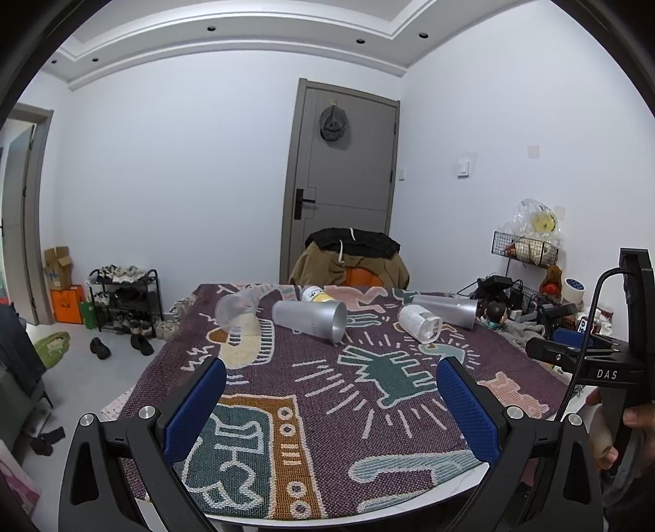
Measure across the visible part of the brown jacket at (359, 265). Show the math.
Actual size ≈ 57.8 cm
Edge pixels: (296, 263), (406, 268)
Size in the image = √((406 − 296)² + (268 − 263)²) = 110 px
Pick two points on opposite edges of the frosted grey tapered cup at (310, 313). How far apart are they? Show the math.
Actual size ≈ 15.8 cm
Edge pixels: (277, 302), (345, 325)
Size in the image = √((345 − 277)² + (325 − 302)²) = 72 px
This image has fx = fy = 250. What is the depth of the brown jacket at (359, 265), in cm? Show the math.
Distance from the camera = focal length × actual size / size in the image = 250 × 57.8 / 110 = 131.4 cm
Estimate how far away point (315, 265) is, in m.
1.27
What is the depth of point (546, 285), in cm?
66.7
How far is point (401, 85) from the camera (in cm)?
165.4
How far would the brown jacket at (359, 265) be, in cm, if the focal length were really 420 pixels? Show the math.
Distance from the camera = focal length × actual size / size in the image = 420 × 57.8 / 110 = 220.7 cm
